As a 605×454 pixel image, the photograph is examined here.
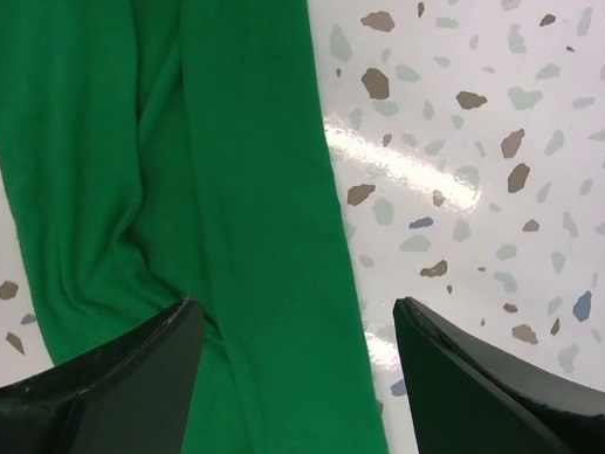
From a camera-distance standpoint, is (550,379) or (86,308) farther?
(86,308)

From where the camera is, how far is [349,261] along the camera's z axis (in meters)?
0.309

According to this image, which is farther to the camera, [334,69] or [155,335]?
[334,69]

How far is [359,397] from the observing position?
318 mm

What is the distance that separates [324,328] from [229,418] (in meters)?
0.094

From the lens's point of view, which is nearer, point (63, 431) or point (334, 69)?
point (63, 431)

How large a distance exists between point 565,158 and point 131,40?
288mm

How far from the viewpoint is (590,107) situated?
11.87 inches

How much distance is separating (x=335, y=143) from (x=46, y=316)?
225mm

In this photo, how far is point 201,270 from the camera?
0.308 m

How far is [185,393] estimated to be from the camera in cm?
12.5

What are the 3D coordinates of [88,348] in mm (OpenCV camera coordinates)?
(-148, 83, 311)

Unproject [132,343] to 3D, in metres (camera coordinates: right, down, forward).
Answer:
(-0.037, 0.025, 0.099)

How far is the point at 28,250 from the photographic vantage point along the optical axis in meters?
0.299

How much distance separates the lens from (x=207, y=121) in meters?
0.294

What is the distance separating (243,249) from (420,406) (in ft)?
0.667

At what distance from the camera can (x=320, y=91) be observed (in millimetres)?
299

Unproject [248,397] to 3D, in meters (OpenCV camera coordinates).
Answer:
(-0.037, 0.119, 0.315)

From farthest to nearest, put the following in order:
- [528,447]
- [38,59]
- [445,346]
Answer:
1. [38,59]
2. [445,346]
3. [528,447]

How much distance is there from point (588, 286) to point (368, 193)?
0.549 ft

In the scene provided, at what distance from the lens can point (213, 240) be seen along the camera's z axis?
304mm

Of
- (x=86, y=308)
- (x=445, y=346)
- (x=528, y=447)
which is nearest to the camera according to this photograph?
(x=528, y=447)
